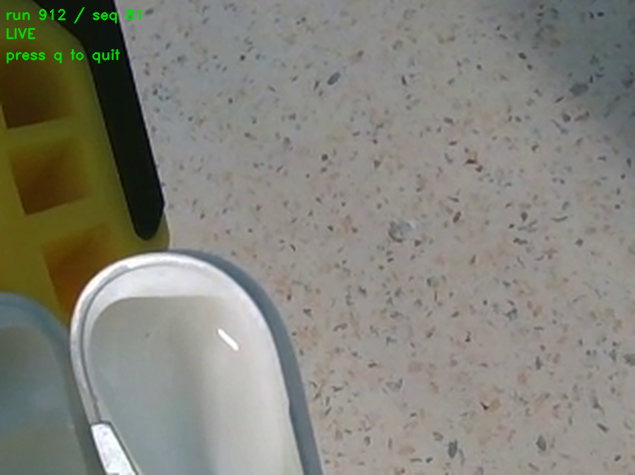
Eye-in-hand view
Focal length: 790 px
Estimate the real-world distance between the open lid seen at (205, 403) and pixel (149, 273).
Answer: 0.016 m
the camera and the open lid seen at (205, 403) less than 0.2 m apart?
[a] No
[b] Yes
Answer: [b] Yes
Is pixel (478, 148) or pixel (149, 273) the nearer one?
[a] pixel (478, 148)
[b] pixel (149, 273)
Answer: [b] pixel (149, 273)
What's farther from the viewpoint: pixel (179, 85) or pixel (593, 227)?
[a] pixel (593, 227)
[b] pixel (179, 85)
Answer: [b] pixel (179, 85)
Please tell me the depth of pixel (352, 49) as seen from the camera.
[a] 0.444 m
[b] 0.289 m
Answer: [b] 0.289 m
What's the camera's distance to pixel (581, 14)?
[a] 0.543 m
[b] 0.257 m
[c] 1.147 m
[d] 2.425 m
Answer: [b] 0.257 m
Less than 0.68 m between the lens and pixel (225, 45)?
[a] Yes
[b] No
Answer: [a] Yes
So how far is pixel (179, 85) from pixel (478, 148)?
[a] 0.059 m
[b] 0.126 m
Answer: [b] 0.126 m
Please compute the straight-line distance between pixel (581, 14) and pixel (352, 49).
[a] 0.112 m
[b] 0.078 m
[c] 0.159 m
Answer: [b] 0.078 m
